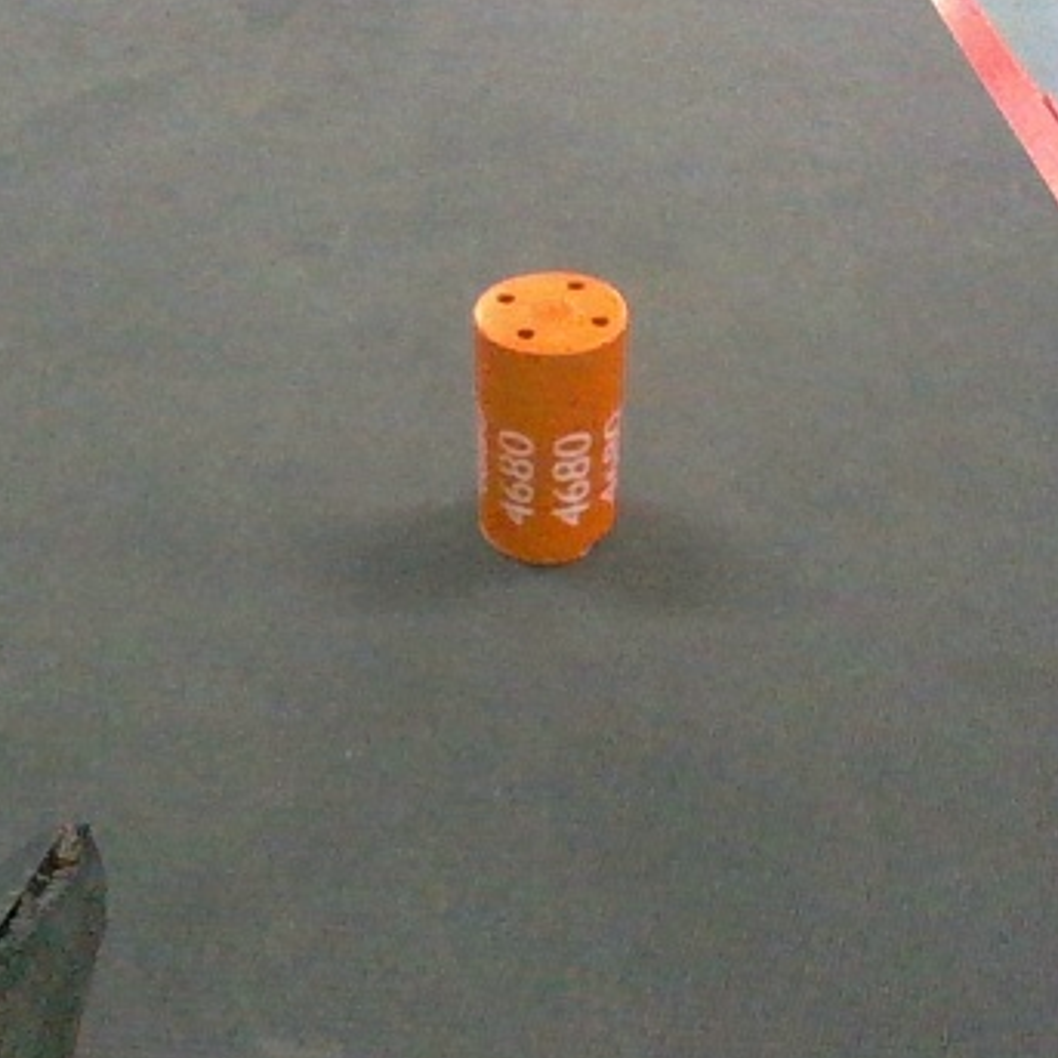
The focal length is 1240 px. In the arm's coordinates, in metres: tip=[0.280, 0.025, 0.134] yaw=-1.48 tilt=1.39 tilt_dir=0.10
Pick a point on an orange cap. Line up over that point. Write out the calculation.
Orange cap: at (547, 325)
Where the gripper would land: below the image
Error right in the image ~ 0.002 m
Error up in the image ~ 0.253 m
Image right, in the arm's axes = (cos(yaw), sin(yaw)) = (cos(-1.48), sin(-1.48)) = (0.091, -0.996)
Image up, in the arm's axes = (-sin(yaw), cos(yaw)) = (0.996, 0.091)
Move = error right * image right + error up * image up = 0.002 * (0.091, -0.996) + 0.253 * (0.996, 0.091) = (0.252, 0.021) m
New position = tip + move = (0.280, 0.025) + (0.252, 0.021) = (0.532, 0.046) m
Length of the move = sqrt(0.252**2 + 0.021**2) = 0.253 m
Lined up before moving (within 0.02 m)? 0.253 >= 0.02, so no
